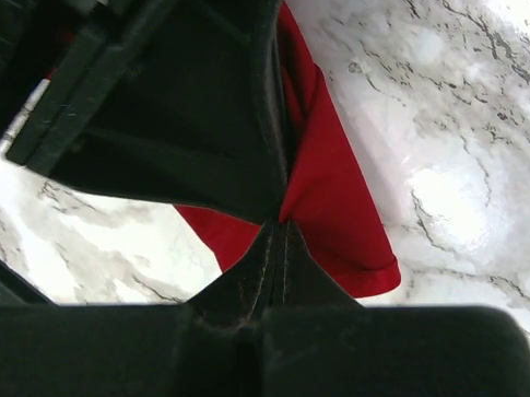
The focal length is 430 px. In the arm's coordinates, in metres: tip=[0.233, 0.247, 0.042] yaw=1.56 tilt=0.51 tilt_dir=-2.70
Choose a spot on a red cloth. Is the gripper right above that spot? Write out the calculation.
Red cloth: at (329, 200)
Where the gripper would land: (299, 197)
Error right in the image ≈ 0.016 m
Error up in the image ≈ 0.009 m
Image right, in the arm's axes = (cos(yaw), sin(yaw)) = (cos(1.56), sin(1.56)) = (0.011, 1.000)
Image up, in the arm's axes = (-sin(yaw), cos(yaw)) = (-1.000, 0.011)
Move = error right × image right + error up × image up = 0.016 × (0.011, 1.000) + 0.009 × (-1.000, 0.011) = (-0.009, 0.016) m
New position = tip + move = (0.233, 0.247) + (-0.009, 0.016) = (0.224, 0.263) m
Length of the move = √((-0.009)² + 0.016²) = 0.018 m
Lined up (within 0.02 m)? 0.018 < 0.02, so yes
